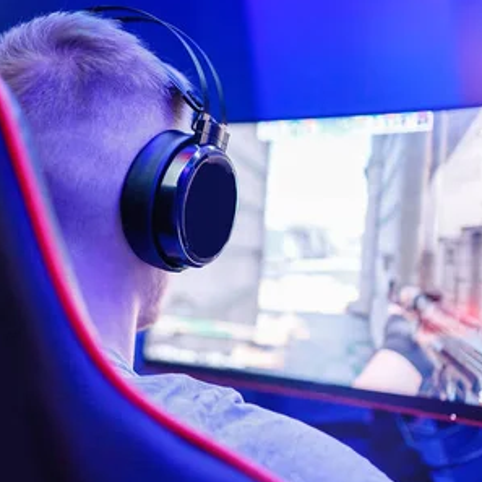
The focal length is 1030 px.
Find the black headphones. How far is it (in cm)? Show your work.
Location: (179, 176)
Edges: (172, 26), (182, 270)
Apparent span = √((182 - 172)² + (270 - 26)²) = 244 px
Real span ≈ 18.4 cm
Depth = focal length · real span / apparent span = 1030 · 18.4 / 244 = 77.7 cm
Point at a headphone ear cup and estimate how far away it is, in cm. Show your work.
Location: (148, 197)
Edges: (142, 258), (159, 133)
Apparent span = √((159 - 142)² + (258 - 133)²) = 126 px
Real span ≈ 9.4 cm
Depth = focal length · real span / apparent span = 1030 · 9.4 / 126 = 76.8 cm
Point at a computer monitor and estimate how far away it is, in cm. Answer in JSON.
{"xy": [387, 265], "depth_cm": 110.4}
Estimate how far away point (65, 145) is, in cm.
75.4
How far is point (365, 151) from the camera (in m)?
1.127
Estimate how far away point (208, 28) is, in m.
1.466
